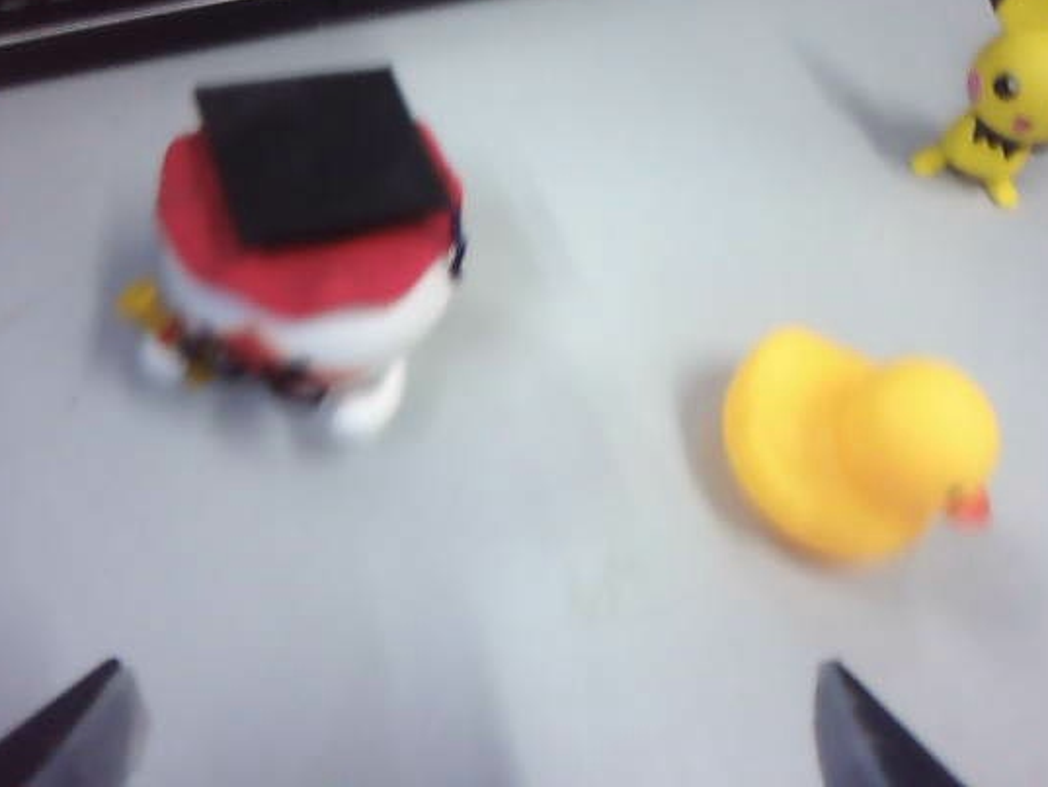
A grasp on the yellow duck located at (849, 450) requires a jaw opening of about 48 mm.
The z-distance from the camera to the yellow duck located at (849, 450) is 165 mm.
